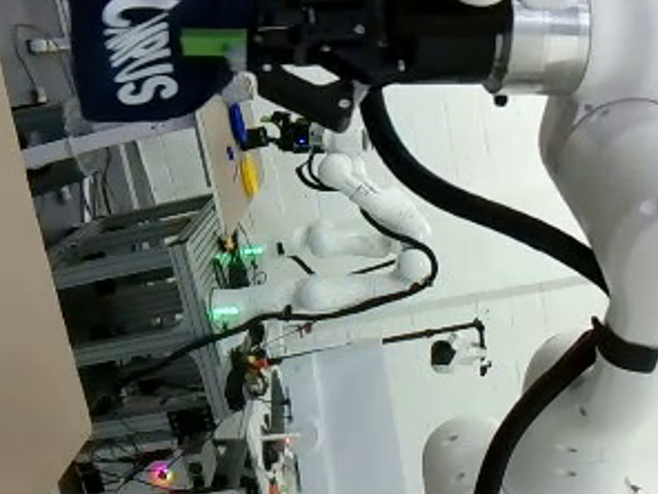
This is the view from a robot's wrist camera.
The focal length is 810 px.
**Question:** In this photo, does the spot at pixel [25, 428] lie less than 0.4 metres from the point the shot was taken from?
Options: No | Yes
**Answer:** No

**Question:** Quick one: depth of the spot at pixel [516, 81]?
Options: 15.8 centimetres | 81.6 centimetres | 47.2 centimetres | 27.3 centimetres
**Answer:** 47.2 centimetres

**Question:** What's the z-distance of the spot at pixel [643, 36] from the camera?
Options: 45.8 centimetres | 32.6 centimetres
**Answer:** 45.8 centimetres

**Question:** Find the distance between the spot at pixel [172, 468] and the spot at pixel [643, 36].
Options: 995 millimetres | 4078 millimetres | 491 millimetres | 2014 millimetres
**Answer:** 2014 millimetres

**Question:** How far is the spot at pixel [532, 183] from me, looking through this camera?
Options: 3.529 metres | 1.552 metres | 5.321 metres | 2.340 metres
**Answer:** 3.529 metres

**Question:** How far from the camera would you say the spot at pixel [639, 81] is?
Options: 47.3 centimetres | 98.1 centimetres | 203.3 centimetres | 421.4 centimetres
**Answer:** 47.3 centimetres

